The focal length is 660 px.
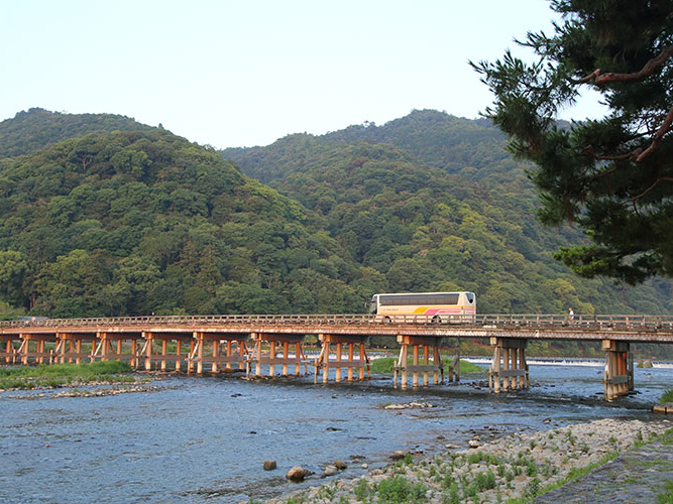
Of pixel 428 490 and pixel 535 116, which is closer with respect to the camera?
pixel 535 116

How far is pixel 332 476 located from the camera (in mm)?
17734

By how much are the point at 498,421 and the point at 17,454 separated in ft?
62.1

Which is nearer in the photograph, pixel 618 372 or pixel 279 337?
pixel 618 372

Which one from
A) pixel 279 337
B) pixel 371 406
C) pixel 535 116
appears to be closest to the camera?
pixel 535 116

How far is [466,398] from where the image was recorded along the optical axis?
38630 millimetres

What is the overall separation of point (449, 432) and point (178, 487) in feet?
39.1

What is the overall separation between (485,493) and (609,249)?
5813 millimetres

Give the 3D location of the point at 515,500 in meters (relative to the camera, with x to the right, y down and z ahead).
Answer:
(3.33, 4.64, 12.24)

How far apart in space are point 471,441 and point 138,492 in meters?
11.1

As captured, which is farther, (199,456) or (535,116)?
(199,456)

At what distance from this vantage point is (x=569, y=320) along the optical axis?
38729mm

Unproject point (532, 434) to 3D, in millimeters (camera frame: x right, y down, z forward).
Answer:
(6998, 6549, 23489)

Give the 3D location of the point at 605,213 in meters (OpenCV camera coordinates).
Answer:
(5.09, -0.73, 12.43)

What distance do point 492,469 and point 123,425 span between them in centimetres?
1698

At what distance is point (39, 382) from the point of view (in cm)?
4495

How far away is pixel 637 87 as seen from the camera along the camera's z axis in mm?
11356

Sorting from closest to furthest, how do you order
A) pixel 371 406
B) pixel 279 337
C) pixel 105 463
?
pixel 105 463
pixel 371 406
pixel 279 337

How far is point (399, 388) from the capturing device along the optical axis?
4566 cm

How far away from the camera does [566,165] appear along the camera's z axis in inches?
449

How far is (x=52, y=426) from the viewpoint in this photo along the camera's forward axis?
87.7 feet

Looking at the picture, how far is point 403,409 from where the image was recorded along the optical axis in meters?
33.2

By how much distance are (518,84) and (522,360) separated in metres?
36.9
